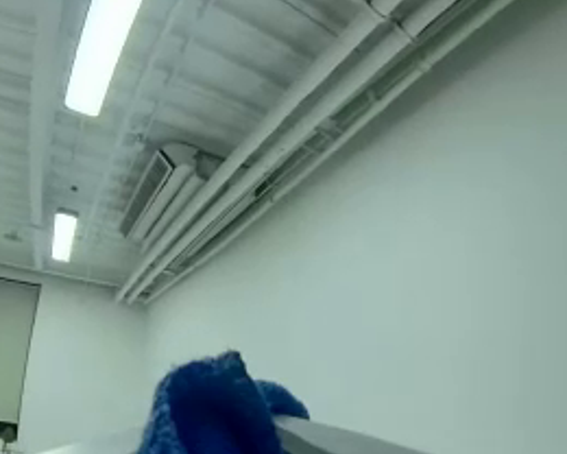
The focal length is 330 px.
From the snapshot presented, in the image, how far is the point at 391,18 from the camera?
1179 mm

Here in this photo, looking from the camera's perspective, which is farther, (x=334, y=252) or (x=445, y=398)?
(x=334, y=252)

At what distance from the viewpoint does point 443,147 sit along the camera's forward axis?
51.19 inches

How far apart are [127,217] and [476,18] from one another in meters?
2.59

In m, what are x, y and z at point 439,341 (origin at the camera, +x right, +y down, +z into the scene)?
(0.575, 0.404, 1.114)

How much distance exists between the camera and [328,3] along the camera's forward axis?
1412 mm

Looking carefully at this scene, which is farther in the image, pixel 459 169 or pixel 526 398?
pixel 459 169

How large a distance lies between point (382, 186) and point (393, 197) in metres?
0.09

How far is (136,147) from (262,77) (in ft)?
3.21

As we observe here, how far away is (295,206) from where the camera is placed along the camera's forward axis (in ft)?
6.76

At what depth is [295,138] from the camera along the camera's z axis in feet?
5.32

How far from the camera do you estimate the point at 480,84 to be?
120.9 centimetres

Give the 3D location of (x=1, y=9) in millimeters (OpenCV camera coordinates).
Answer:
(-1311, -1103, 1096)

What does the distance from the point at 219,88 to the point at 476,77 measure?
1.29 meters

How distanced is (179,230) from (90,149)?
2.869 feet

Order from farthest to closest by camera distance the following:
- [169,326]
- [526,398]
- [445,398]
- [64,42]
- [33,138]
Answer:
[169,326]
[33,138]
[64,42]
[445,398]
[526,398]

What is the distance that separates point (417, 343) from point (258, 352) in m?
1.09

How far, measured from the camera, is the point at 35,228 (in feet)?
8.11

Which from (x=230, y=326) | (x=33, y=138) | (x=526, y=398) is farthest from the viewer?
(x=230, y=326)

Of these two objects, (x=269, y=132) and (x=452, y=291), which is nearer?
(x=452, y=291)

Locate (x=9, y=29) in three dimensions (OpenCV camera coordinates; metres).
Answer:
(-1.329, -1.044, 1.193)

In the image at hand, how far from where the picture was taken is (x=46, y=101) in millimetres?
1405

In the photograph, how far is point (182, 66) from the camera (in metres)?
1.63
